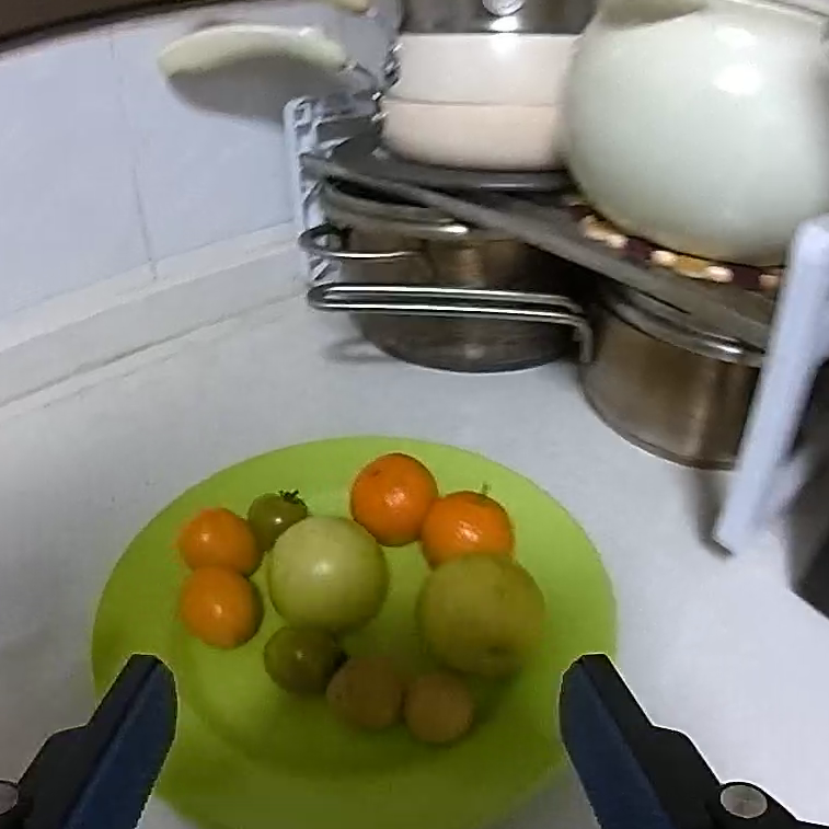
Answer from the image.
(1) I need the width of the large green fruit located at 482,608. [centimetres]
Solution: Roughly 4.7 centimetres.
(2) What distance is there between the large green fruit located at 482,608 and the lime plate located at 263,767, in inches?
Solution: I get 3.9 inches.
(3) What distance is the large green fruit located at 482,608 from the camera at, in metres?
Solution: Depth: 0.235 metres.
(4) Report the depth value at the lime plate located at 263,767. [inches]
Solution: It's about 9.0 inches away.
